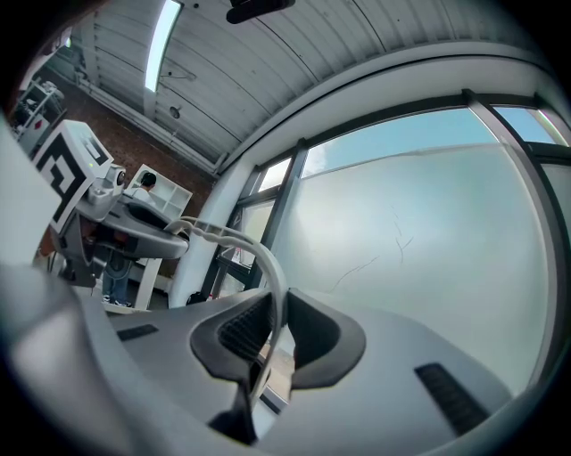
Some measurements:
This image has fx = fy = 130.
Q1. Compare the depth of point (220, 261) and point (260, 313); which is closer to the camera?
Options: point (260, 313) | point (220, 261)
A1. point (260, 313)

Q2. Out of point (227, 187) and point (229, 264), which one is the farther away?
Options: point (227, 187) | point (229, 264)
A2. point (227, 187)

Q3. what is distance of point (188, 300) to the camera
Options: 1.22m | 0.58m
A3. 1.22m

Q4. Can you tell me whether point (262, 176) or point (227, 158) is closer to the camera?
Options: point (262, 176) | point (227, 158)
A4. point (262, 176)

